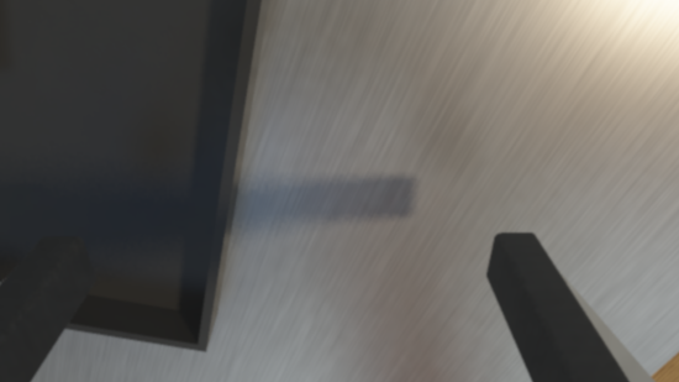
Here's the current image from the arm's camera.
- Please state the horizontal and vertical adjustment that aligns the gripper's axis with the surface at (662, 340). No need to be exact. Say it as you would aloud.
- One hundred twenty-nine millimetres to the right, sixty-three millimetres down
- what correction lines the end effector up with the surface at (414, 173)? horizontal and vertical
No need to be exact. Say it as you would aloud.
- Thirty-four millimetres to the right, seven millimetres up
- How far sideways must you move the gripper to be aligned with the surface at (270, 313)? No need to be exact. Say it as you would aloud.
- Eleven millimetres to the left
- Looking at the wrist feed, should the fingers be moved up or down to point at the surface at (270, 313)?
- Down
- Tell me the along-axis distance from the gripper's tips to the surface at (414, 173). No need to be exact. Say it as you would aloud.
- Twenty-eight millimetres
